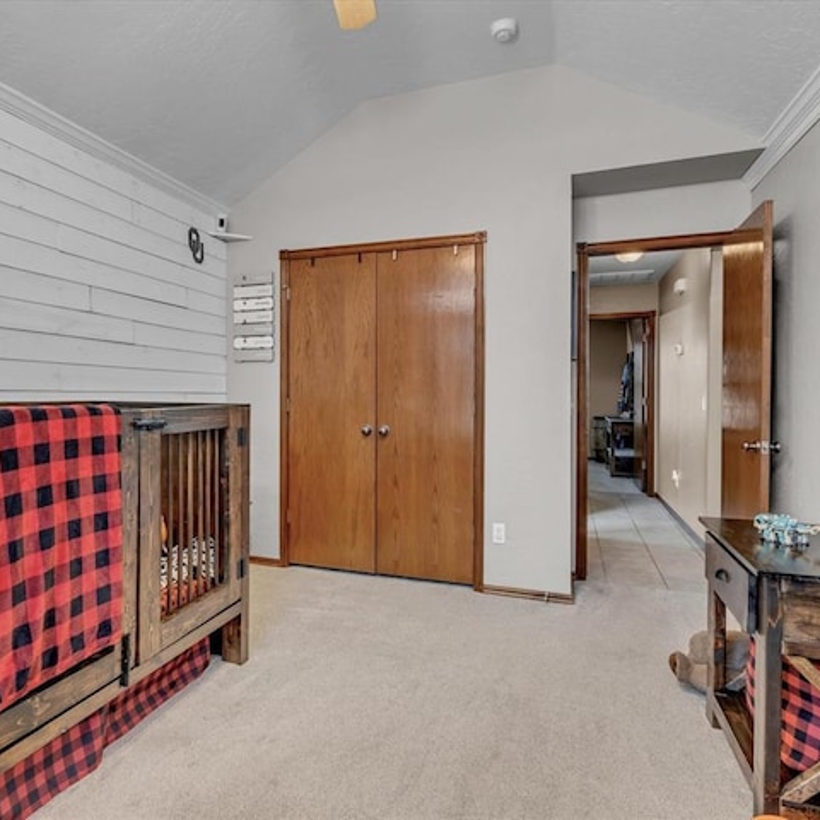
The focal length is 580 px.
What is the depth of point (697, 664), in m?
2.197
